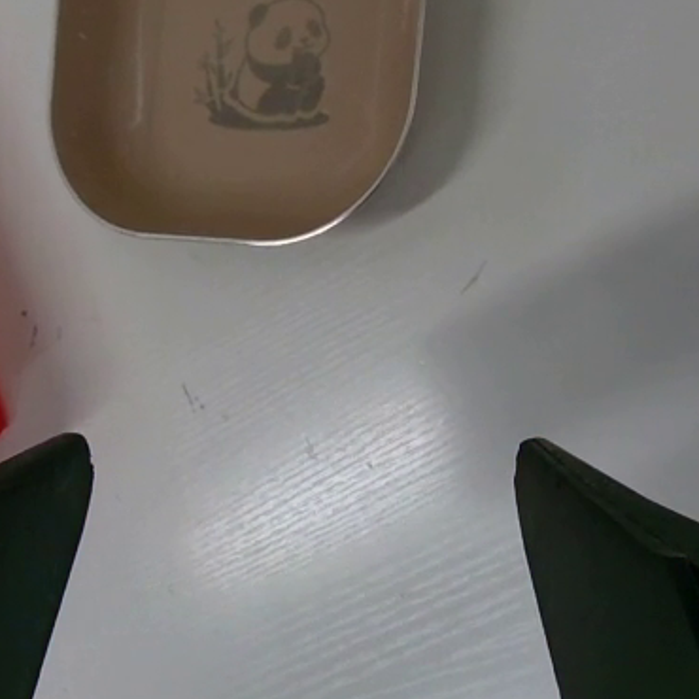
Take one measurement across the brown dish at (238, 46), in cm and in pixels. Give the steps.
Real size ≈ 13.4 cm
Edges: (55, 76), (416, 76)
Size in the image = 416 − 55 = 361 px
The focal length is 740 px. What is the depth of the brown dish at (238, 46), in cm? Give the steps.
Depth = focal length × real size / size in the image = 740 × 13.4 / 361 = 27.5 cm
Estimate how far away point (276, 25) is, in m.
0.276
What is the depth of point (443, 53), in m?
0.254
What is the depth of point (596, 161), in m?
0.236
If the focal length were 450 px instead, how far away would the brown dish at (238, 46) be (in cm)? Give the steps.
Depth = focal length × real size / size in the image = 450 × 13.4 / 361 = 16.7 cm
